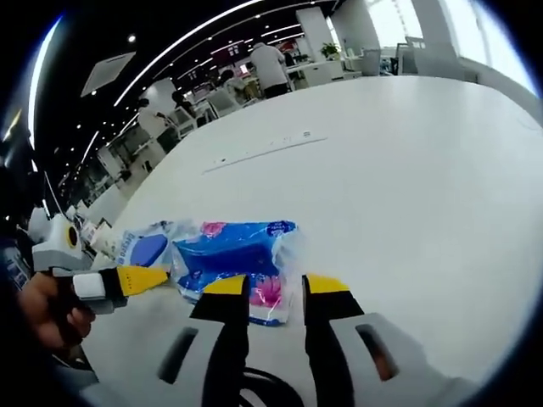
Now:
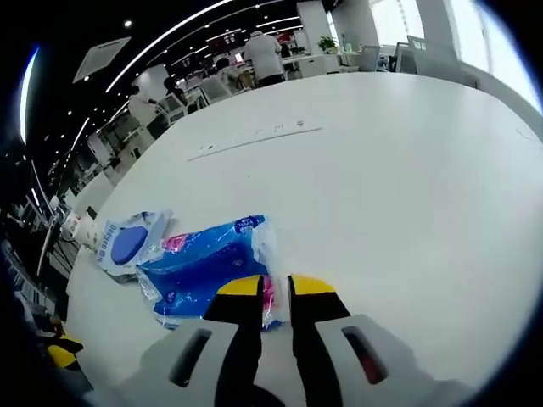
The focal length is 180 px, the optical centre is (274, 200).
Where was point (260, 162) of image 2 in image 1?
[273, 172]
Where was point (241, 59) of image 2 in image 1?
[246, 70]
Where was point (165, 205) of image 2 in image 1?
[183, 215]
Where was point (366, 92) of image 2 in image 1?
[369, 98]
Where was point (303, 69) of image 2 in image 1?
[308, 76]
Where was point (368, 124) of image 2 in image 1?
[372, 130]
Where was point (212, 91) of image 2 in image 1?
[220, 103]
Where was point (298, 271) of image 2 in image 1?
[314, 271]
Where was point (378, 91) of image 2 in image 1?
[381, 96]
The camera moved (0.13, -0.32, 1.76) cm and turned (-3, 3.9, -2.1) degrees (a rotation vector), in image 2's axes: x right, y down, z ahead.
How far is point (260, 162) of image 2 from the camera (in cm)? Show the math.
In image 1: (273, 172)
Lens distortion: small
Corrected for the turn = (273, 172) rotated by (3, -3.9, 2.1) degrees = (262, 162)
Shift in x = 262 - 260 = 2 px, too small to triangulate
Depth by eye ≈ 26.7 cm
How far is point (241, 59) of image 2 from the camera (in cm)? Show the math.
In image 1: (246, 70)
Lens distortion: too large to triangulate
Depth by eye ≈ 224.2 cm
